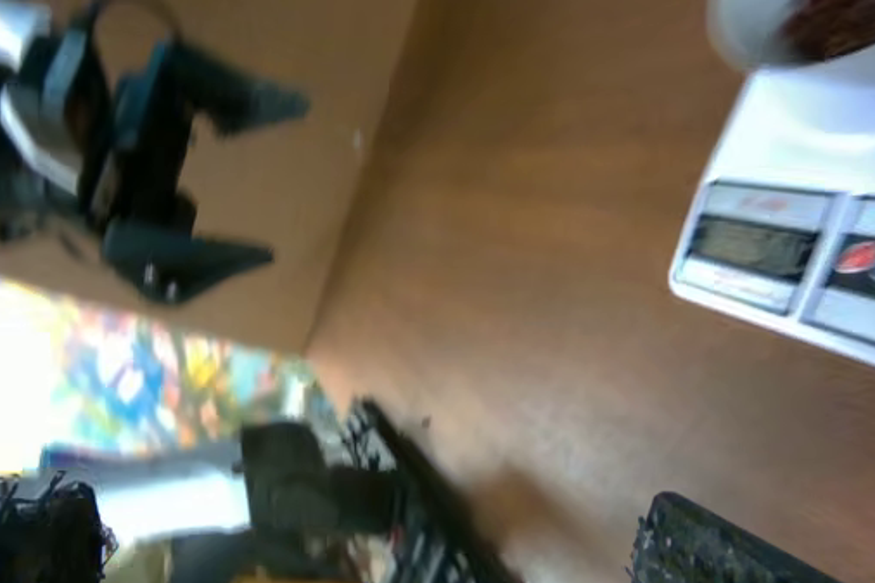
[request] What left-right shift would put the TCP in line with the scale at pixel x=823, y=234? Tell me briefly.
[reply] Just about 0.191 meters right.
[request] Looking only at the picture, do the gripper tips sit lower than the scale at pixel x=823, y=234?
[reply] Yes.
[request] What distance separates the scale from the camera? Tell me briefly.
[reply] 0.240 meters from the camera.
